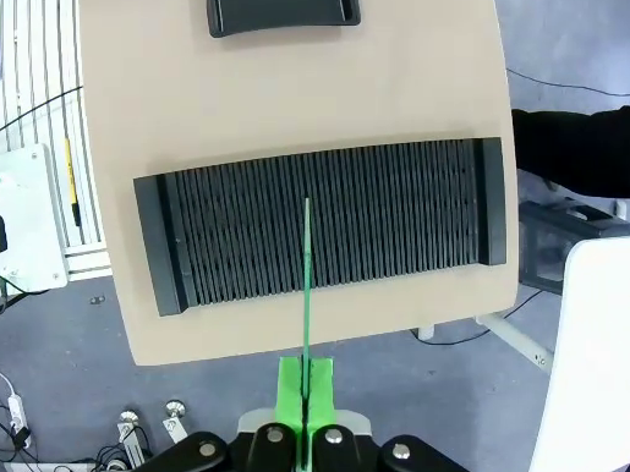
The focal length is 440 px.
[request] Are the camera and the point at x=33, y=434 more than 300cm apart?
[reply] No.
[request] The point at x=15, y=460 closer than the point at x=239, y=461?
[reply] No.
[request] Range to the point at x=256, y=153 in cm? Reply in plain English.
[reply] Along the camera's viewing axis, the point at x=256, y=153 is 55.9cm out.
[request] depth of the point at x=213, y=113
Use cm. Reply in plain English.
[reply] From the look of it, the point at x=213, y=113 is 54.1cm from the camera.
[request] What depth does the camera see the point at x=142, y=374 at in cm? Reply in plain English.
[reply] From where the picture was taken, the point at x=142, y=374 is about 150.8cm away.
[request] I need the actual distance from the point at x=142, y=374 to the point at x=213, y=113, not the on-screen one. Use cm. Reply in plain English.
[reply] Going straight from the point at x=142, y=374 to the point at x=213, y=113 covers 129.3cm.
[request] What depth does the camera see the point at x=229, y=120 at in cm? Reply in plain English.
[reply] The image puts the point at x=229, y=120 at a depth of 54.7cm.
